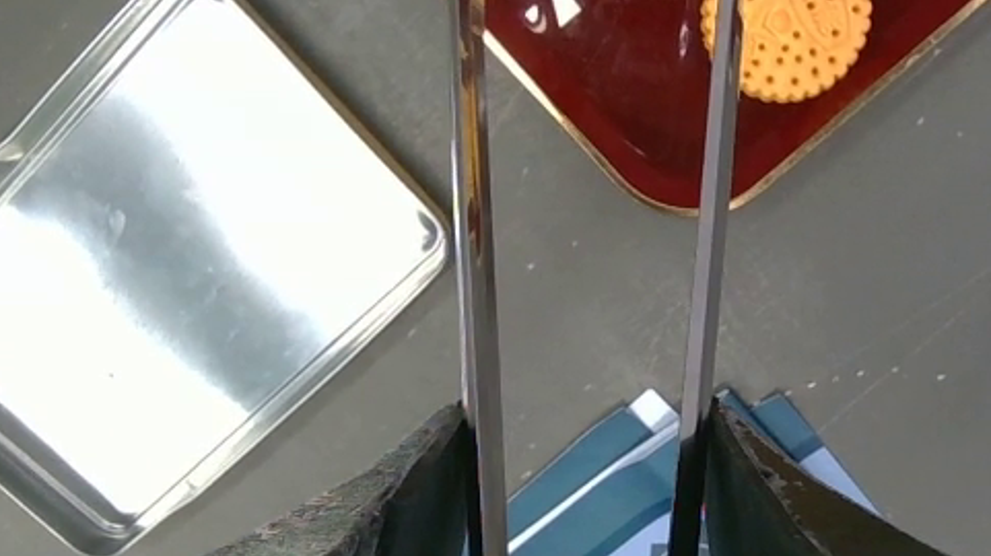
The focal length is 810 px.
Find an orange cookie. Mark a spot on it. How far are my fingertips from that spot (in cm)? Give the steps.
Where the fingertips would meet: at (587, 421), depth ≈ 14.9 cm
Orange cookie: at (806, 7), depth ≈ 22.6 cm
Forward = object depth - fingertip depth = 22.6 - 14.9 = 7.7 cm
Right of the fingertips ≈ 6.0 cm
Down from the fingertips ≈ -10.6 cm
Straight-line distance = sqrt(forward^2 + right^2 + down^2) = sqrt(7.7^2 + 6.0^2 + (-10.6)^2) = 14.4 cm
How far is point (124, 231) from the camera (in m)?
0.270
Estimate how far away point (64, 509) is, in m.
0.305
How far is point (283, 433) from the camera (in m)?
0.293
